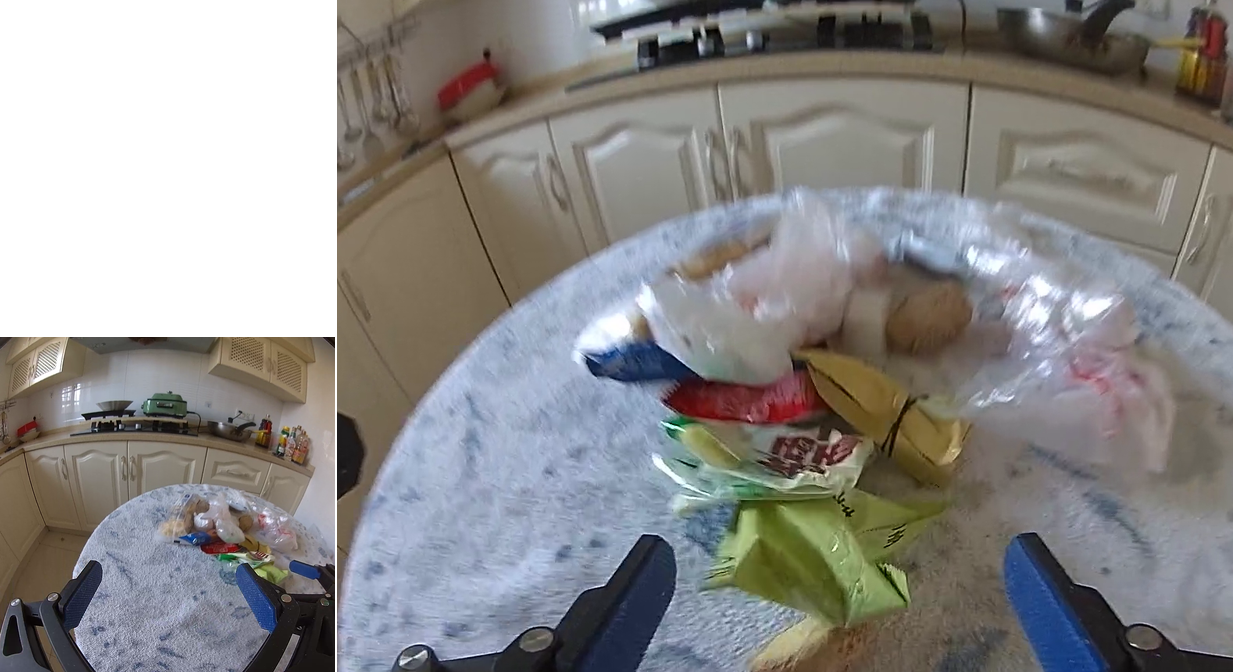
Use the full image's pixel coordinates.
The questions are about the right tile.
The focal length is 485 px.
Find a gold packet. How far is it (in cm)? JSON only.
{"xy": [887, 412], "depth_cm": 17.4}
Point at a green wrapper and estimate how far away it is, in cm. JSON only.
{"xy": [817, 560], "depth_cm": 12.2}
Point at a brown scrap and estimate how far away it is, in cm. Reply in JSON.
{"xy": [801, 650], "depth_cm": 12.3}
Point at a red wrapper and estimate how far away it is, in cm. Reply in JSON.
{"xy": [754, 400], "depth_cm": 18.5}
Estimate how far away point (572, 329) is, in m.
0.262
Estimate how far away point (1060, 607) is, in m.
0.081
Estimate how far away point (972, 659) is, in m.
0.134
